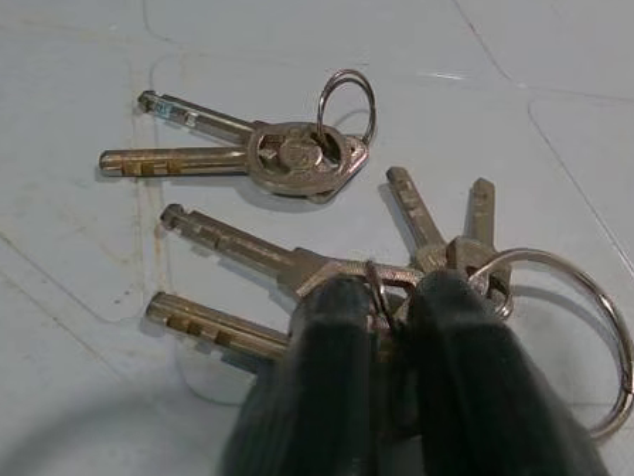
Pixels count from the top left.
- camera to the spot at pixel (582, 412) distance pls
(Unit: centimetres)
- About 11 centimetres.
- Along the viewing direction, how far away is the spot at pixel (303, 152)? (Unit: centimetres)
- About 13 centimetres.
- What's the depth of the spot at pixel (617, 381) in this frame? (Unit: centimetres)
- About 11 centimetres.
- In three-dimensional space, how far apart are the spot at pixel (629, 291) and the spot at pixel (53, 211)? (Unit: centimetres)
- About 13 centimetres.
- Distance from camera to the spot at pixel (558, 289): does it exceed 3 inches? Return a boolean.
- True
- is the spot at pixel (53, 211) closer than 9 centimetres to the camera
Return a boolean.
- False
